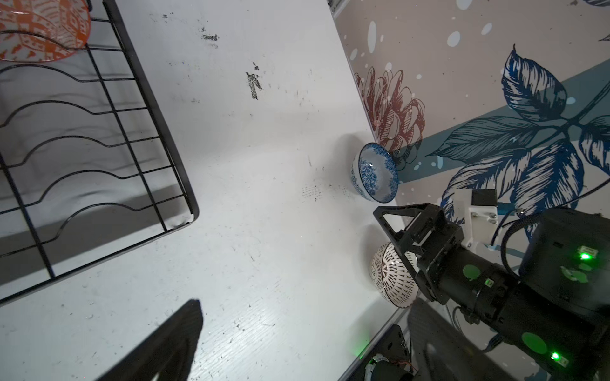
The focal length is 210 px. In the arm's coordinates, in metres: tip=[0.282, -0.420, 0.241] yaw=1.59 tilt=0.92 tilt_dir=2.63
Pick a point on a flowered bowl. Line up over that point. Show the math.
Flowered bowl: at (374, 173)
Going straight down, the gripper lands at: (203, 274)
Offset right in the picture ≈ 0.330 m
Offset up in the picture ≈ 0.183 m
Picture right, in the arm's axes = (cos(yaw), sin(yaw)) = (cos(1.59), sin(1.59)) = (-0.019, 1.000)
Picture up, in the arm's axes = (-sin(yaw), cos(yaw)) = (-1.000, -0.019)
Move = offset right * picture right + offset up * picture up = 0.330 * (-0.019, 1.000) + 0.183 * (-1.000, -0.019) = (-0.189, 0.327) m
Target = tip + move = (0.282, -0.420) + (-0.189, 0.327) = (0.093, -0.093) m
Distance to move = sqrt((-0.189)^2 + 0.327^2) = 0.378 m
Lined up to begin with (within 0.02 m)? 0.378 >= 0.02, so no
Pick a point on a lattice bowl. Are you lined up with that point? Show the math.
Lattice bowl: at (389, 277)
Going straight down, the gripper lands at: (203, 274)
Offset right in the picture ≈ 0.330 m
Offset up in the picture ≈ -0.020 m
Picture right, in the arm's axes = (cos(yaw), sin(yaw)) = (cos(1.59), sin(1.59)) = (-0.019, 1.000)
Picture up, in the arm's axes = (-sin(yaw), cos(yaw)) = (-1.000, -0.019)
Move = offset right * picture right + offset up * picture up = 0.330 * (-0.019, 1.000) + (-0.020) * (-1.000, -0.019) = (0.014, 0.330) m
Target = tip + move = (0.282, -0.420) + (0.014, 0.330) = (0.296, -0.090) m
Distance to move = sqrt(0.014^2 + 0.330^2) = 0.330 m
Lined up (within 0.02 m)? 0.330 >= 0.02, so no
